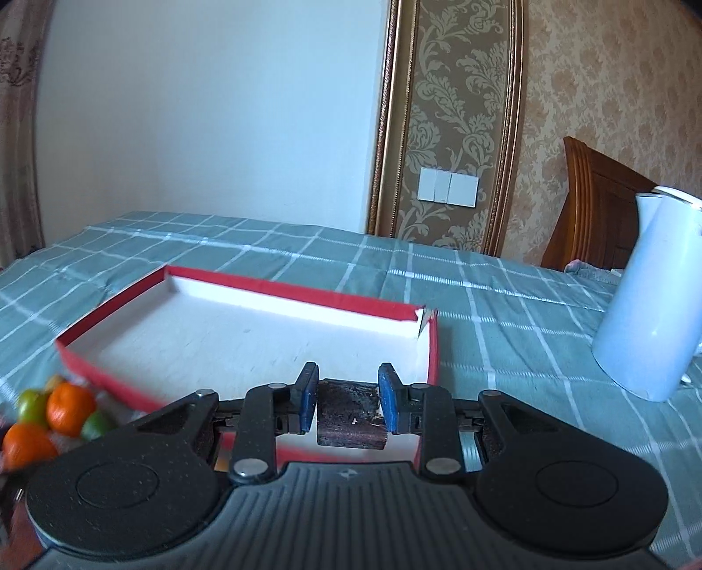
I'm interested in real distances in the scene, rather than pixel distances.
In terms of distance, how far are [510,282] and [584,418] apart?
1.042 ft

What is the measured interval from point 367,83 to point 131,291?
800mm

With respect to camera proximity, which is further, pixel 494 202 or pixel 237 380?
pixel 494 202

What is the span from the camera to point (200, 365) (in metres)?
0.26

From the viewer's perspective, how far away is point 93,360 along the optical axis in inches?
9.41

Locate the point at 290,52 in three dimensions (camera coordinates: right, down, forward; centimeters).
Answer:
(-16.1, -66.3, 72.1)

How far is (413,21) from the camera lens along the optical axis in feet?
2.05

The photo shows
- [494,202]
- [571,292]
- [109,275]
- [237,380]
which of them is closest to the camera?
[237,380]

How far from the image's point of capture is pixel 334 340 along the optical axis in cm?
31.7

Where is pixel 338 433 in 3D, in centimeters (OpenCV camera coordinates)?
(-0.4, 5.5, 11.9)

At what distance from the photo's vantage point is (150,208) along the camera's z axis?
877 millimetres

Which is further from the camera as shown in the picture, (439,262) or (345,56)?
(345,56)

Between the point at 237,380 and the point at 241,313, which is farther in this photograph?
the point at 241,313

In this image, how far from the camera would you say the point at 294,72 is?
29.51 inches

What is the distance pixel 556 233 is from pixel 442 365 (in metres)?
0.90

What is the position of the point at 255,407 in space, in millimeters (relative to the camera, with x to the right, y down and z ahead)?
(-24, 30, 79)

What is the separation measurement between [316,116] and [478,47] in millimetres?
510

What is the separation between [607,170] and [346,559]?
4.219 ft

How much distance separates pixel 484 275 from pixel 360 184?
1.685 ft

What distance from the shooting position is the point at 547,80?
0.74 meters

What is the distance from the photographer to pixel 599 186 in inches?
32.09

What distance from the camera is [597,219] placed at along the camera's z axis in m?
0.83

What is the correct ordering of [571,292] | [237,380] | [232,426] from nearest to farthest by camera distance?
[232,426]
[237,380]
[571,292]
